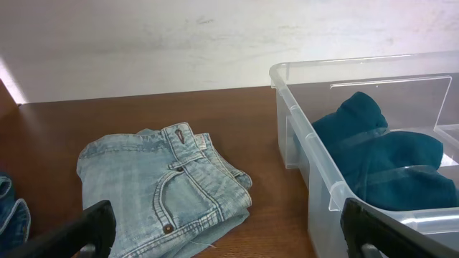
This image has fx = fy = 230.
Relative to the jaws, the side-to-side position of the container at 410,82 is 28.0 cm right.
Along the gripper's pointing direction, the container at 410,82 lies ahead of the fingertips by 28.3 cm.
